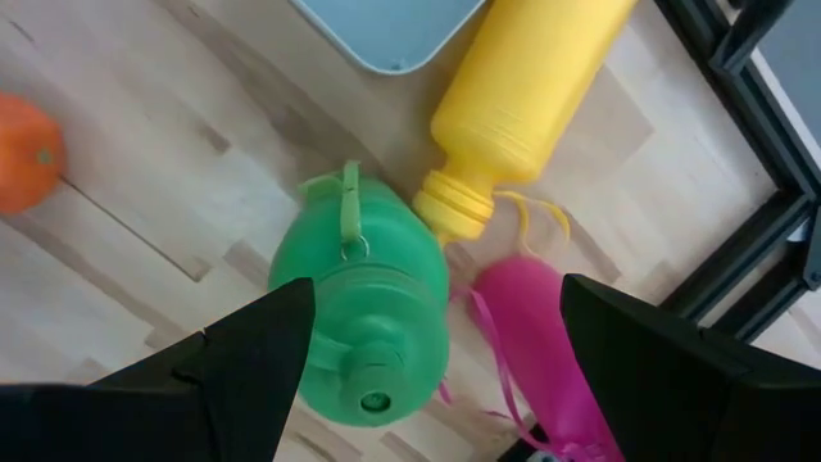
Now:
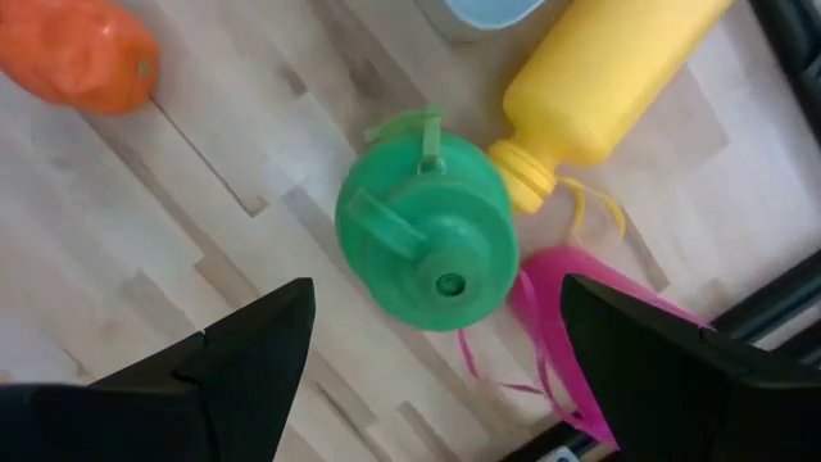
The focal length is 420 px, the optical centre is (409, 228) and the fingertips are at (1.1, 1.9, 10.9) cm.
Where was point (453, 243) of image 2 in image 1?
[377, 353]
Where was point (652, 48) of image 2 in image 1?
[565, 65]
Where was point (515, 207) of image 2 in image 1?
[456, 238]
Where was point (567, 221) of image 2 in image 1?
[515, 232]
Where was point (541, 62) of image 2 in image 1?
[460, 95]
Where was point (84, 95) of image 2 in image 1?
out of view
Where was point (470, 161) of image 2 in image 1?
[395, 225]
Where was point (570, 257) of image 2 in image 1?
[521, 268]
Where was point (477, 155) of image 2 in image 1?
[404, 216]
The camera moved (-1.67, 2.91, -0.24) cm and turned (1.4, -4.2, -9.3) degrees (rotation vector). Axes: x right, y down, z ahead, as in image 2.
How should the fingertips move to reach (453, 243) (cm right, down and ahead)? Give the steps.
In image 1: (377, 353)
Lens distortion: small
Without the rotation = (377, 353) rotated by (-1.4, 4.2, 9.3) degrees = (387, 359)
Parallax in y = 359 - 243 = 116 px
Pixels from centre = 359 - 228 = 131 px
Depth = (focal length · move down - pixels from centre · move ahead) / parallax = (420 · 2.91 - 131 · (-0.24)) / 116 = (1222.2 - (-31.44)) / 116 = 1253.64 / 116 = 10.8 cm
Right of the camera = (x - centre x) · depth / focal length = (453 - 409) · 10.8 / 420 = 1.1 cm
Down from the camera = (y - centre y) · depth / focal length = (243 - 228) · 10.8 / 420 = 0.4 cm
From the fingertips = (right, down, depth) - fingertips = (1.1, 0.4, 10.8) - (1.1, 1.9, 10.9) = (0.0, -1.5, -0.1) cm
Would the fingertips close on that exact spot? maybe
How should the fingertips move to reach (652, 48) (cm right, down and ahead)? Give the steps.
In image 1: (565, 65)
Lens distortion: small
Without the rotation = (565, 65) rotated by (-1.4, 4.2, 9.3) degrees = (624, 102)
Parallax in y = 102 - 48 = 54 px
Pixels from centre = 102 - 228 = -126 px
Depth = (focal length · move down - pixels from centre · move ahead) / parallax = (420 · 2.91 - (-126) · (-0.24)) / 54 = (1222.2 - 30.24) / 54 = 1191.96 / 54 = 22.1 cm
Right of the camera ≈ 13.0 cm
Down from the camera ≈ -9.6 cm
From the fingertips = (right, down, depth) - fingertips = (13.0, -9.6, 22.1) - (1.1, 1.9, 10.9) = (11.9, -11.5, 11.2) cm
Would the fingertips close on that exact spot? no
